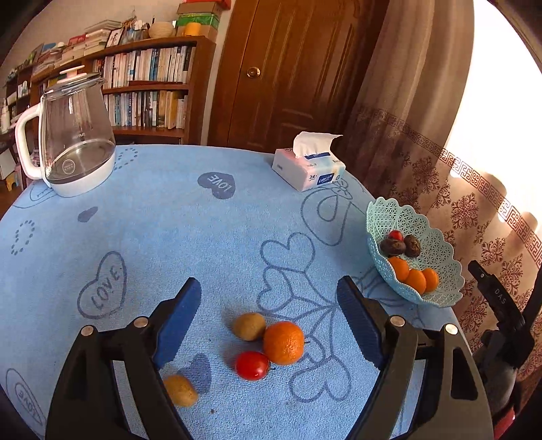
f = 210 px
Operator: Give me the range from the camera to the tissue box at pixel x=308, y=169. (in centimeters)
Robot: 34.7 centimeters.
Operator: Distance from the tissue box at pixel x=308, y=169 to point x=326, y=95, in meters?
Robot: 0.971 meters.
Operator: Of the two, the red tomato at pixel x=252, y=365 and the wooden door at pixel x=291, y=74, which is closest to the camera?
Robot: The red tomato.
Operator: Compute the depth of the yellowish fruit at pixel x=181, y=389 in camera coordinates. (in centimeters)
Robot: 10.3 centimeters.
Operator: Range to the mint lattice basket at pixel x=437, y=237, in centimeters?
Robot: 29.6 centimeters.
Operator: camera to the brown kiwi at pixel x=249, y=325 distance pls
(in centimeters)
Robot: 15.8 centimeters.
